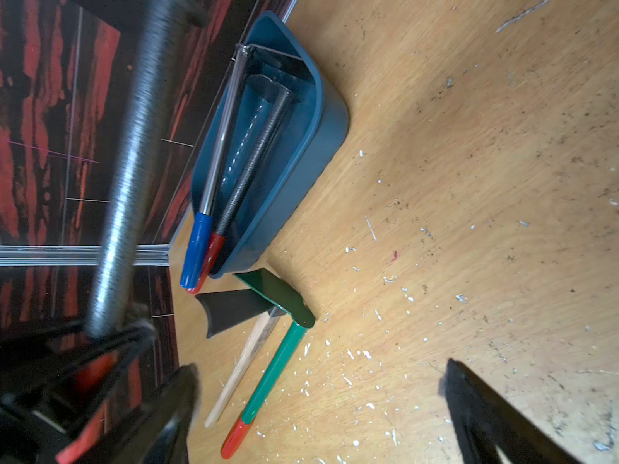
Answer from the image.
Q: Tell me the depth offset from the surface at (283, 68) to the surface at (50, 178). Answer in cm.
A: 21.0 cm
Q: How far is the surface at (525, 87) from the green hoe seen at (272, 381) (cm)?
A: 43.9 cm
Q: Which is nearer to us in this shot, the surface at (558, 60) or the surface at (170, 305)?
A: The surface at (558, 60)
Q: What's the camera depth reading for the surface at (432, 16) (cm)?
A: 26.2 cm
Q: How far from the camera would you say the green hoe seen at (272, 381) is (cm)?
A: 39.8 cm
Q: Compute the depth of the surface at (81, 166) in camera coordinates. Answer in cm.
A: 59.3 cm
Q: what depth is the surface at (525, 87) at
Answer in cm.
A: 20.1 cm
